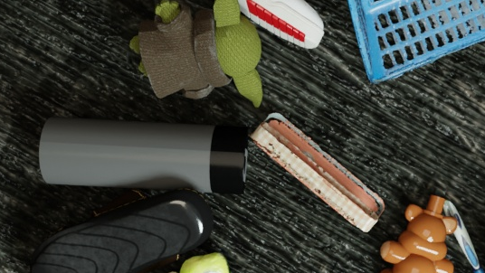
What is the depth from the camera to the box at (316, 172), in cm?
100.9
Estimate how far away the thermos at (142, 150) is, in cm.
100.6
